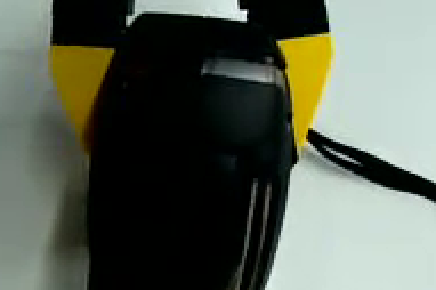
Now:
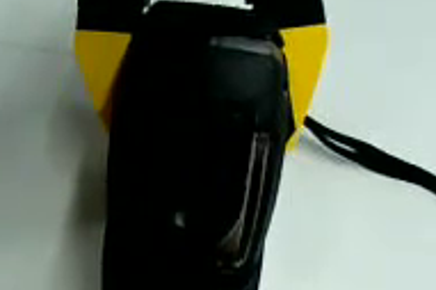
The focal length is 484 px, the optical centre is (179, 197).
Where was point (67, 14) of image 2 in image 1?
[42, 25]
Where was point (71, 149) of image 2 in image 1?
[54, 168]
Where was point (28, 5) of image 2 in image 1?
[6, 9]
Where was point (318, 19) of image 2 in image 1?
[321, 27]
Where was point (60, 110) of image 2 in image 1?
[41, 125]
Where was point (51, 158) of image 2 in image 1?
[31, 177]
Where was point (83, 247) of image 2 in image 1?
[67, 276]
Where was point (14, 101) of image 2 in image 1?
out of view
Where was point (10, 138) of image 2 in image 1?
out of view
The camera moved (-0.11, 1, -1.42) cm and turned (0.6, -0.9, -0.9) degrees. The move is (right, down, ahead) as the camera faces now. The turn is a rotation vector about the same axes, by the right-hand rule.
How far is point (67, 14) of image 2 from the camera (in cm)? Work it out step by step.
Same point in image 1: (42, 25)
Lens distortion: too large to triangulate
Depth by eye ≈ 29.6 cm
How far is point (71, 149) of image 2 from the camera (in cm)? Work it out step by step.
Same point in image 1: (54, 168)
Lens distortion: small
Corrected for the turn = (54, 168) rotated by (-0.6, 0.9, 0.9) degrees = (63, 171)
Disparity in y = 171 - 149 = 22 px
Pixels from centre = 171 - 197 = -26 px
Depth = (focal length × move down - pixels from centre × move ahead) / disparity = (484 × 1 - (-26) × (-1.42)) / 22 = (484 - 36.92) / 22 = 447.08 / 22 = 20.3 cm
